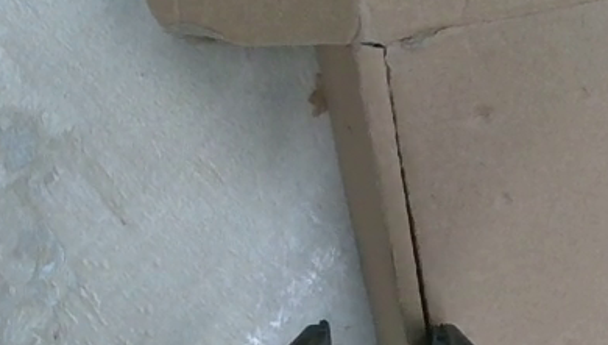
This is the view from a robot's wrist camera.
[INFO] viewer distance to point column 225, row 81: 18.7 cm
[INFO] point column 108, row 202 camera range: 19.2 cm
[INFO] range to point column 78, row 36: 17.9 cm
